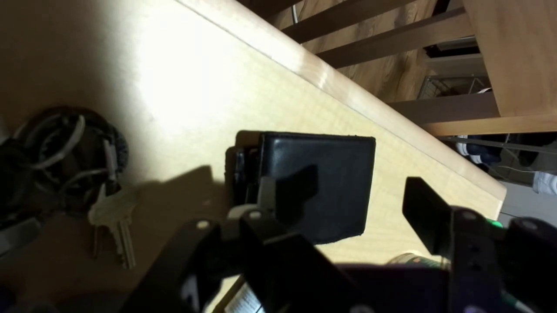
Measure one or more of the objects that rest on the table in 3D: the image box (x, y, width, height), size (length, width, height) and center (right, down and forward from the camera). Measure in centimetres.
silver key: [88, 185, 49, 84], [5.2, 2.3, 1.8], [-9.1, 4.1, 17.6] cm

